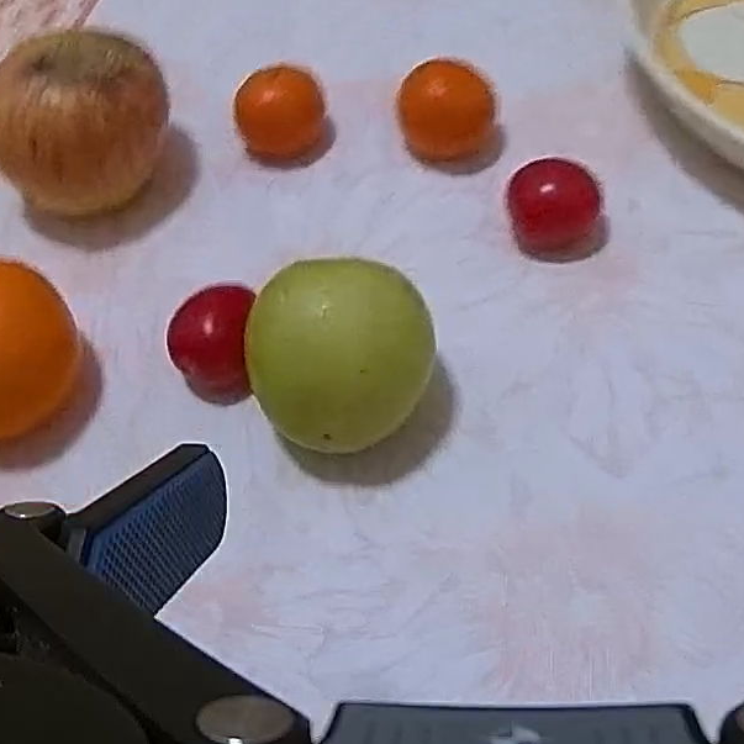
With x growing to the right, is centre_x minus the large brownish fruit at (x=77, y=109)'s x greater than zero?
yes
A person stands across from the camera looking straight at it. To that person, is the large brownish fruit at (x=77, y=109) on the left or right side of the green apple at (x=337, y=331)?
right
